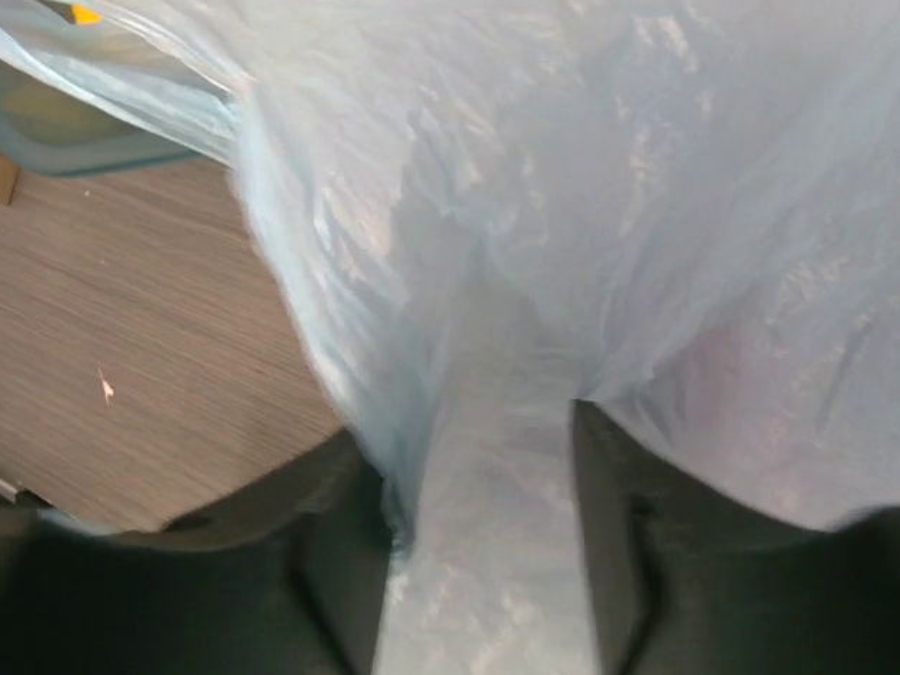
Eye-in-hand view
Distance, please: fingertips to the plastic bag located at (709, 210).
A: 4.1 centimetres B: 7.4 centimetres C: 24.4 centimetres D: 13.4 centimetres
D
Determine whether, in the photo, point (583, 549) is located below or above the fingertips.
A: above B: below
B
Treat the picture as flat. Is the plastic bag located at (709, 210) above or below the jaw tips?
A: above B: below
A
